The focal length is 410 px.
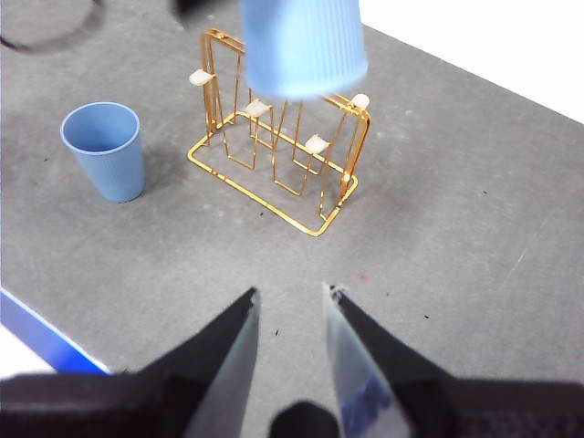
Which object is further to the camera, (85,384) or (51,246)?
(51,246)

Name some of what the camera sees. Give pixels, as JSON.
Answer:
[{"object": "gold wire cup rack", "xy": [274, 155]}]

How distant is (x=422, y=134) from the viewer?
68.3 centimetres

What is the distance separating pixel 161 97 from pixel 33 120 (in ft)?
0.59

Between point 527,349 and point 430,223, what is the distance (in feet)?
0.64

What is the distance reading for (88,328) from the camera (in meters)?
0.44

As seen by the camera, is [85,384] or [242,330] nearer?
[85,384]

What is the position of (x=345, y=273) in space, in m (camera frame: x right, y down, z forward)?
(0.058, 0.071, 0.523)

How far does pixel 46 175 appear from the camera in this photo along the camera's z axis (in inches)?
21.27

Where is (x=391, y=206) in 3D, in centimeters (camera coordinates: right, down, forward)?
(13.3, -1.6, 59.2)

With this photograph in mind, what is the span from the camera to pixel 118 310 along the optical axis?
1.500ft

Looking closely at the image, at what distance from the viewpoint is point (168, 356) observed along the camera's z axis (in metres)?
0.09

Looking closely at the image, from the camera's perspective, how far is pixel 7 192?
1.701 ft

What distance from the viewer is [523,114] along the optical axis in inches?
29.45

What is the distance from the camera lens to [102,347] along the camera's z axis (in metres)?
0.43

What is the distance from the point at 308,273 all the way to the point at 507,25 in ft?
1.86

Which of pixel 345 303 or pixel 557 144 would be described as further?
pixel 557 144

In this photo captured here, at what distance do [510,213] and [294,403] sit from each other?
0.42m
